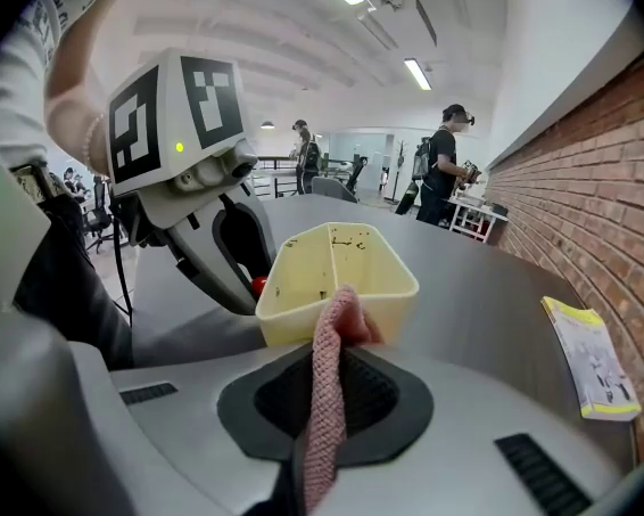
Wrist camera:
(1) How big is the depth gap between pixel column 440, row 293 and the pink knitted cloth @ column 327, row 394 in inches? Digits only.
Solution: 6.7
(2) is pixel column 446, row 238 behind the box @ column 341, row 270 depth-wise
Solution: yes
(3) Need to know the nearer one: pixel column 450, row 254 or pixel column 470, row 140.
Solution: pixel column 450, row 254
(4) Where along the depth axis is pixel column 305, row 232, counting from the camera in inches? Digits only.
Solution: 7.5
